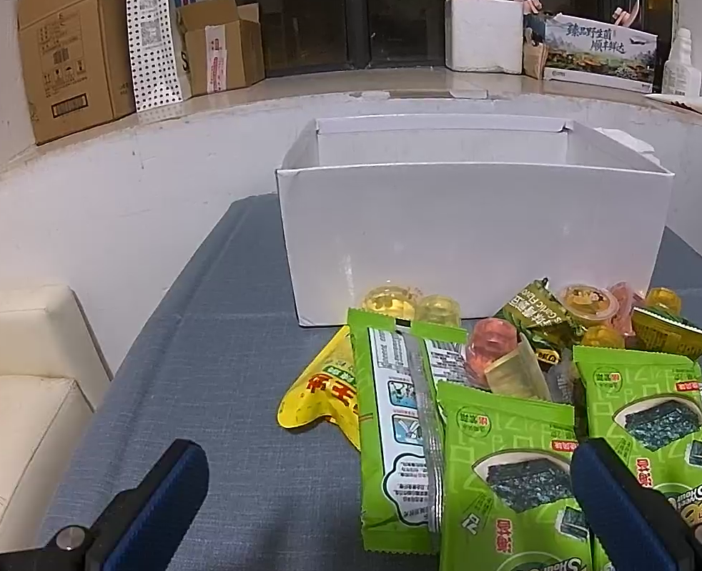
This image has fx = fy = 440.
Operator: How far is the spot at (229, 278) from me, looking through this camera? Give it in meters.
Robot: 0.403 m
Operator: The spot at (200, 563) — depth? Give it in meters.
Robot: 0.171 m
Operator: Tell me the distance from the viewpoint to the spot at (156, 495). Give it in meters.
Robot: 0.079 m
